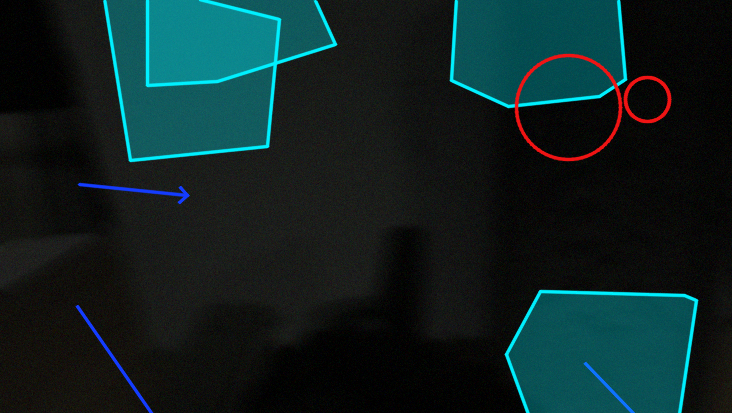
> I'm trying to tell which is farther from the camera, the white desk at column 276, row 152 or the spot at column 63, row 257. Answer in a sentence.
In this photo, of the white desk at column 276, row 152 and the spot at column 63, row 257, the more distant one is the spot at column 63, row 257.
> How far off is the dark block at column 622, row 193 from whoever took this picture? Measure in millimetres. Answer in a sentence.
Measured from the camera, the dark block at column 622, row 193 is 168 millimeters away.
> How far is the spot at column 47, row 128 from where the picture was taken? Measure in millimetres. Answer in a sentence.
The estimated depth of the spot at column 47, row 128 from the camera is 1283 millimeters.
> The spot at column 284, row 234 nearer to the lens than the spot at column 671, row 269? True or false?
False.
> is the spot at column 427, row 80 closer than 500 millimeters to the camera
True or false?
True.
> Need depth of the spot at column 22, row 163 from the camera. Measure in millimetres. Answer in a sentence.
Looking through the camera, the spot at column 22, row 163 is about 1292 millimeters away.
